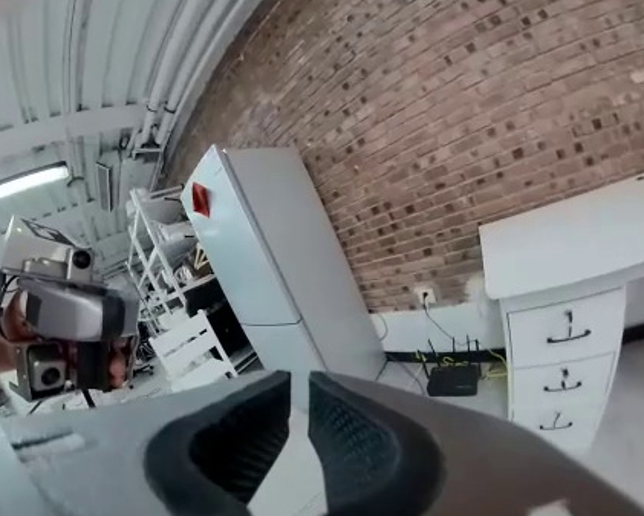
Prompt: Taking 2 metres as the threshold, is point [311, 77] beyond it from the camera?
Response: no

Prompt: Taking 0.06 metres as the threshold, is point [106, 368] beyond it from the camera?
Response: yes

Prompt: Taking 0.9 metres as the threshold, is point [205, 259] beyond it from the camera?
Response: yes

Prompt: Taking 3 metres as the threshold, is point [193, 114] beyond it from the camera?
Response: no

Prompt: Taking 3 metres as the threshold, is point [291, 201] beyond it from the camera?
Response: no

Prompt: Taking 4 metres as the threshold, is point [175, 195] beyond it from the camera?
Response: no

